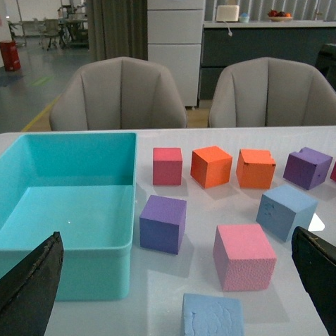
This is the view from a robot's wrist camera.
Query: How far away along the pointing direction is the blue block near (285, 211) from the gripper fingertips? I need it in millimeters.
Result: approx. 255 mm
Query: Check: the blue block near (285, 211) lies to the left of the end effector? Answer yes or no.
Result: no
